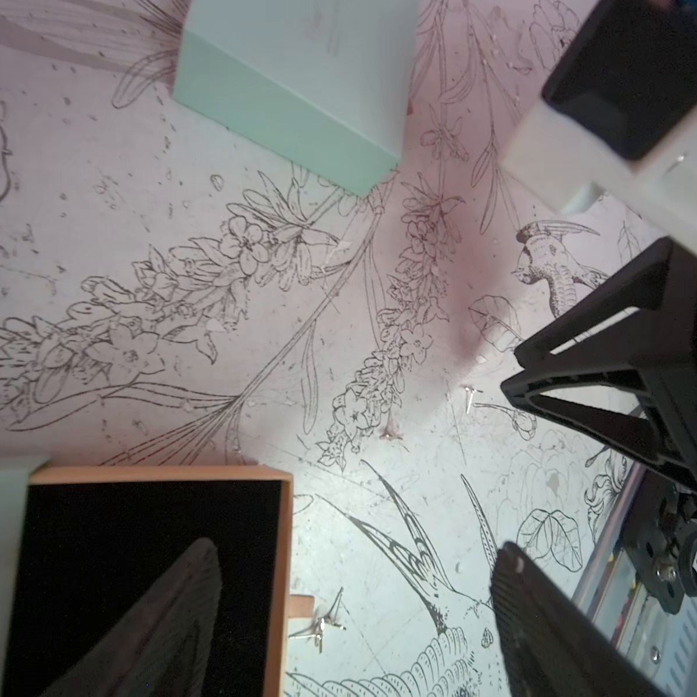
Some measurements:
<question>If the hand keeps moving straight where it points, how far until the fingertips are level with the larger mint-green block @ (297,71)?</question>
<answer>approx. 114 millimeters</answer>
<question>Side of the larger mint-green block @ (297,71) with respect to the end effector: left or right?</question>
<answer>left</answer>
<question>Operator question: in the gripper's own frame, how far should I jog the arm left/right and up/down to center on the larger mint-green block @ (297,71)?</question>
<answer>left: 23 millimeters, then up: 107 millimeters</answer>
